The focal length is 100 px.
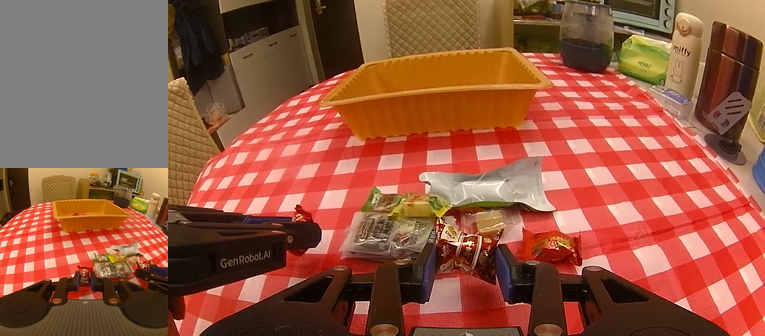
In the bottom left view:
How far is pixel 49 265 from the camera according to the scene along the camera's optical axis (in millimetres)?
217

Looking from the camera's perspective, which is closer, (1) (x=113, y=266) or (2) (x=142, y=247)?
(1) (x=113, y=266)

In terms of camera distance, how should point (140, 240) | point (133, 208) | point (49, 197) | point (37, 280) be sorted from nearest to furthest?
point (37, 280) → point (140, 240) → point (133, 208) → point (49, 197)

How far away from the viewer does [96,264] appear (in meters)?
0.21

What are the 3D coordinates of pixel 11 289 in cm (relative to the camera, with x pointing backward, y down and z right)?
(-15.6, 8.4, -16.0)

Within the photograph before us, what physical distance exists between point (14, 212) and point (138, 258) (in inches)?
134.08

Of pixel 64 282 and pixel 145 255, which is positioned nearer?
pixel 64 282

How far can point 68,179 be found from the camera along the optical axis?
3.040 ft

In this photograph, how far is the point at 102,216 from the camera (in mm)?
275

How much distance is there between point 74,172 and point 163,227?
1298 millimetres

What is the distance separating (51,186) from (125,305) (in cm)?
125.7

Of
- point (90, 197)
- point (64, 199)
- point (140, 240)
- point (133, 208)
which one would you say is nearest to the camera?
point (140, 240)

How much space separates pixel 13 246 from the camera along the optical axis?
0.814 ft

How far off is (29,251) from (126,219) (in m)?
0.44

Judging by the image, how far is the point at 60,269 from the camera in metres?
0.21

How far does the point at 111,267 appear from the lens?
0.20 meters

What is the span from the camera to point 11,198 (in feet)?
6.63

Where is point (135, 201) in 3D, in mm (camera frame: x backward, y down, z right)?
(-591, -389, 397)

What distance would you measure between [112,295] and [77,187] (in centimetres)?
150.3

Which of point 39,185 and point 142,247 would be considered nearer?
point 142,247

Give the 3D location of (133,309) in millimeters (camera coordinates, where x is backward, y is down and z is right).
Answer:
(-47, 36, 31)

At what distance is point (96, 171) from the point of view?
1066 millimetres

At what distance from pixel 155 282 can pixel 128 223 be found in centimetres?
35.8
